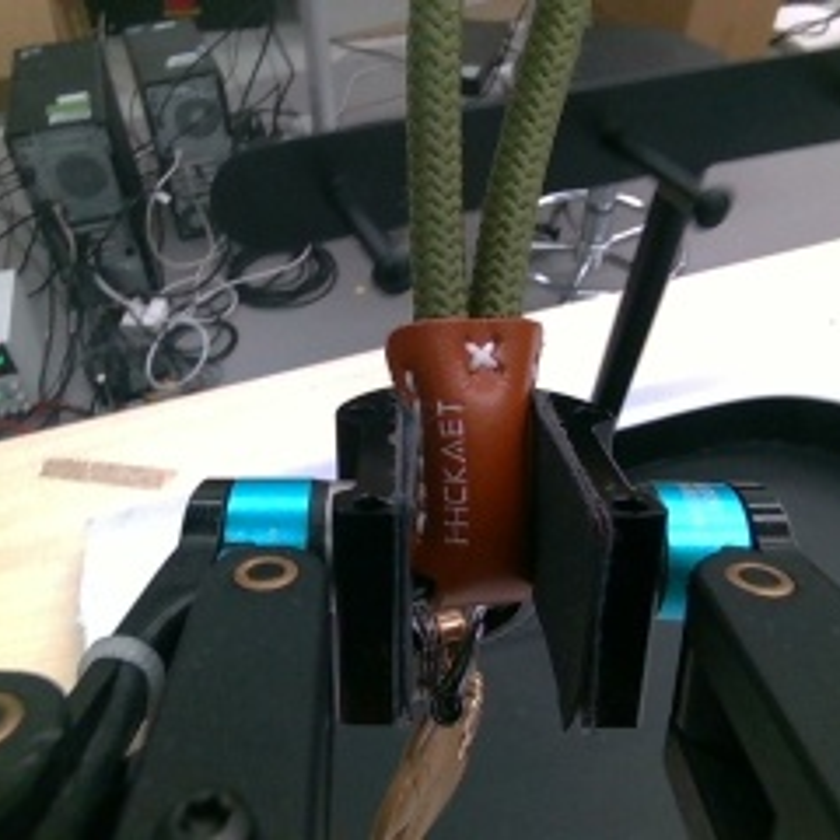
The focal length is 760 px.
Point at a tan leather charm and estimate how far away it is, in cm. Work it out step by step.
Pixel: (463, 358)
Opposite edges: (463, 320), (463, 603)
Span in pixels = 603 - 320 = 283 px
Physical span ~ 3.4 cm
Depth = focal length * physical span / span in pixels = 760 * 3.4 / 283 = 9.1 cm
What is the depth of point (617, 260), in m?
1.483
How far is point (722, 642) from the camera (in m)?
0.064
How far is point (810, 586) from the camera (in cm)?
6.8
